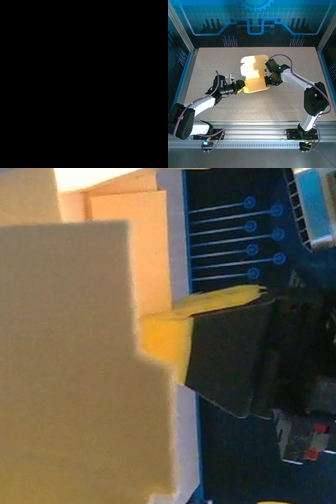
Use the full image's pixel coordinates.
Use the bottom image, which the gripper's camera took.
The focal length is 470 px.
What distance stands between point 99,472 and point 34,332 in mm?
23

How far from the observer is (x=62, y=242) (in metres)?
0.062

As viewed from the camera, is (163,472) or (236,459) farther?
(236,459)

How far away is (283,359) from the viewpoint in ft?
0.759

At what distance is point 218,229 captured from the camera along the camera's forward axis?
0.783 m

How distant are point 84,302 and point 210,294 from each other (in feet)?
0.673

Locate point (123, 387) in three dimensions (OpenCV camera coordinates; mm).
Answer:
(-6, 7, 65)

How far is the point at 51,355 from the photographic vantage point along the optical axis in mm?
69

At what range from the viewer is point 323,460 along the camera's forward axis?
2.421ft

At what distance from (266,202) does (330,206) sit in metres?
0.576

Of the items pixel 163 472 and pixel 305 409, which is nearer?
pixel 163 472

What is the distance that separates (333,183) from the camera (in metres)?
0.208

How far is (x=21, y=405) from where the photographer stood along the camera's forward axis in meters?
0.072

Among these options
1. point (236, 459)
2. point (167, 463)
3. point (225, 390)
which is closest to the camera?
point (167, 463)

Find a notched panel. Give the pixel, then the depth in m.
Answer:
(35,427), 0.071 m

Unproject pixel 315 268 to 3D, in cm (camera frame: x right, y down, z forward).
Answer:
(21.6, -9.9, 74.3)

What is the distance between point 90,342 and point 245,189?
751 millimetres

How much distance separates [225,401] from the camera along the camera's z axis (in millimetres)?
235
